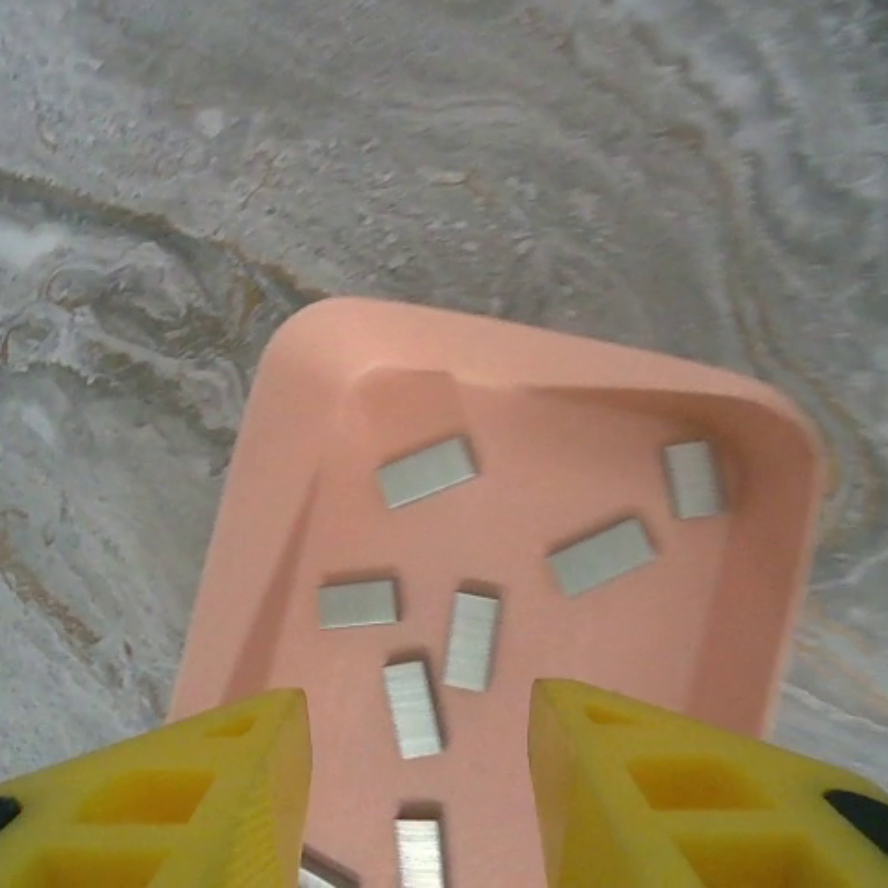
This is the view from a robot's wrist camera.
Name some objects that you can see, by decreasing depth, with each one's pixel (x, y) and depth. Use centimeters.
1. pink plastic tray: [428, 517], 20.9 cm
2. silver metal block: [357, 604], 20.7 cm
3. silver metal block: [448, 463], 20.6 cm
4. silver metal block: [409, 696], 20.2 cm
5. silver metal block: [474, 616], 20.0 cm
6. silver metal block: [622, 548], 19.3 cm
7. silver metal block: [692, 470], 19.1 cm

